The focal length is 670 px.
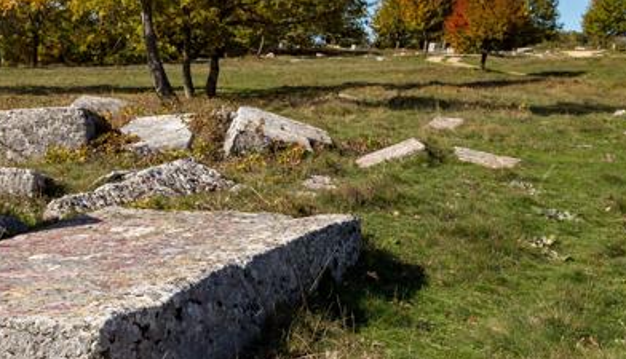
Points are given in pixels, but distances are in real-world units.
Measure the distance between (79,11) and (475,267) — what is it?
2311 centimetres

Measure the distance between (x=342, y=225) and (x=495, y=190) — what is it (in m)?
6.56

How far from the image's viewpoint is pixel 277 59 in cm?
7597

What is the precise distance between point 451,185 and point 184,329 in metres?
9.54

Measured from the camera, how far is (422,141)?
18.2 metres

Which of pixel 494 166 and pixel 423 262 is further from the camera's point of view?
pixel 494 166

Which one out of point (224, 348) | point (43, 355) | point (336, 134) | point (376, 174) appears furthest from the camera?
point (336, 134)

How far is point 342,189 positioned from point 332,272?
179 inches

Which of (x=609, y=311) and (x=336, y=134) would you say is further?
(x=336, y=134)

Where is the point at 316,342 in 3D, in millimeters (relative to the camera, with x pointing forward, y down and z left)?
(6487, 1536, -19)

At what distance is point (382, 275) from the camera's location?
872cm

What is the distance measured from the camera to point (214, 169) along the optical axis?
13957mm

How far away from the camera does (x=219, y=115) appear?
18460mm

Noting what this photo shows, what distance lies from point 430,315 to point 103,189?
20.2ft

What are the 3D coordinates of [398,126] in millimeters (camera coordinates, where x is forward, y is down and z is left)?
(22525, -1759, -2756)

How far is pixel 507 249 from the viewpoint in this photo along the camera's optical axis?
10037 mm

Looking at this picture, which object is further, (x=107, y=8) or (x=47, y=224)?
(x=107, y=8)

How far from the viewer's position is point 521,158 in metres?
17.9

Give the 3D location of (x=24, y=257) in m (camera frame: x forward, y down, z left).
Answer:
(7.07, 0.86, 3.14)

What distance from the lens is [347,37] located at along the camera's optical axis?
115 feet

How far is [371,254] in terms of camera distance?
30.5ft

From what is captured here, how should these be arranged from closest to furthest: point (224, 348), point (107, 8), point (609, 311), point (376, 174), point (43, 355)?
point (43, 355) < point (224, 348) < point (609, 311) < point (376, 174) < point (107, 8)

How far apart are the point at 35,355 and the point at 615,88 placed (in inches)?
1754
